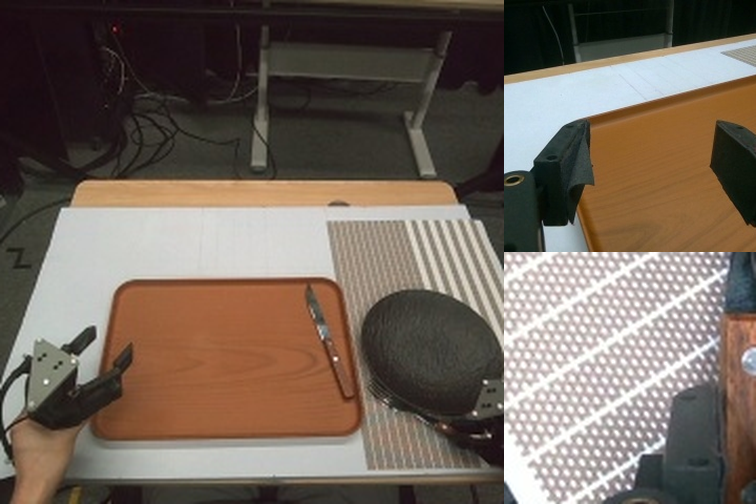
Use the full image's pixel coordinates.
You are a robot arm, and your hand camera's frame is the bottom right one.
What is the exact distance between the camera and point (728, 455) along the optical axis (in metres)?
0.088

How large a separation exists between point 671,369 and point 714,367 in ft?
0.037

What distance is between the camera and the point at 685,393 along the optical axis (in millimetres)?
101

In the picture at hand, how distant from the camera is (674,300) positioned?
11.9cm

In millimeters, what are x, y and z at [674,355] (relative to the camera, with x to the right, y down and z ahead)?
(10, -5, 116)

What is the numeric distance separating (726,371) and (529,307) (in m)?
0.052

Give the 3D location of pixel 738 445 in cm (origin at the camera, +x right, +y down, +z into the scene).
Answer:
(1.9, 1.2, 8.8)

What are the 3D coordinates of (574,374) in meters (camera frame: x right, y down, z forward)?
(-0.012, -0.001, 0.118)

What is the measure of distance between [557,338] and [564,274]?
15mm

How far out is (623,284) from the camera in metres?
0.121

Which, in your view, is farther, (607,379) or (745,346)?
(607,379)

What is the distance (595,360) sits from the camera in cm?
11.8

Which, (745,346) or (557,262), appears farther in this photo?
(557,262)

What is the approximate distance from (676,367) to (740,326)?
0.084ft

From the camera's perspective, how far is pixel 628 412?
11.4cm

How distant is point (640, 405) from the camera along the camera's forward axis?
0.114 m

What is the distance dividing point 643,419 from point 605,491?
0.057 feet

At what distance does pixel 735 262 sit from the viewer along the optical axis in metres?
0.117

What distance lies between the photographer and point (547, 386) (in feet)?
0.387

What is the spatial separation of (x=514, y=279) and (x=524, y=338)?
0.014 m
